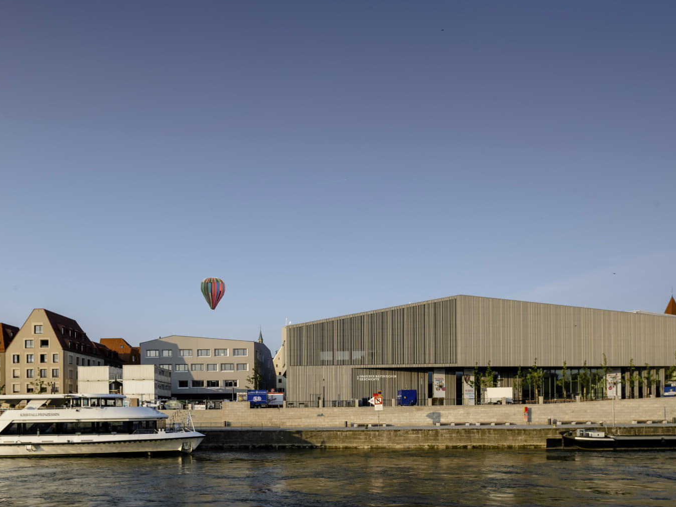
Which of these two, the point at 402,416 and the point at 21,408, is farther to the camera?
the point at 402,416

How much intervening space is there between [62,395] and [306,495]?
98.1 ft

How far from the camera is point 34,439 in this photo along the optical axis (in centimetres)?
5744

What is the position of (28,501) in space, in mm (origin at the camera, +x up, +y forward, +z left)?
(-11671, 36606, 14524)

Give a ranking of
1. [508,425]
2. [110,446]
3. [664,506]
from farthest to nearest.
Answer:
[508,425] > [110,446] > [664,506]

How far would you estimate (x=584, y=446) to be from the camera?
60941mm

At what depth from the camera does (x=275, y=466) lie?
170 ft

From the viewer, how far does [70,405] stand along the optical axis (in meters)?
61.3

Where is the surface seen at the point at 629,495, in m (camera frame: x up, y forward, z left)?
(-11.59, 36.17, -13.96)

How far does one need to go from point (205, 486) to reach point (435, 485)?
40.6 ft

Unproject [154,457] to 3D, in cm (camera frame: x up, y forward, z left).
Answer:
(-1526, 5785, 1371)

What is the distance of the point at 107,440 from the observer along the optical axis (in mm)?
57740

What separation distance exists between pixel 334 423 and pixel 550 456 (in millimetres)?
26274

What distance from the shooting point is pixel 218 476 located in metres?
46.2

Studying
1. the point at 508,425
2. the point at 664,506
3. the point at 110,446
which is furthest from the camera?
the point at 508,425

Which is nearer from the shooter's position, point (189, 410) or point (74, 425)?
point (74, 425)

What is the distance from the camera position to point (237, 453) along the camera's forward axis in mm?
62696

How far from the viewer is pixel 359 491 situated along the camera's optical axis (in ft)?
127

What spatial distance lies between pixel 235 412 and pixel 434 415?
19869mm

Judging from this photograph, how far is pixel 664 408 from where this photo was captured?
76689mm

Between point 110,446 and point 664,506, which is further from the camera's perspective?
point 110,446

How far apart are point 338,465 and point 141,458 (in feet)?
50.2

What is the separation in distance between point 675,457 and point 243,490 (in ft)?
109
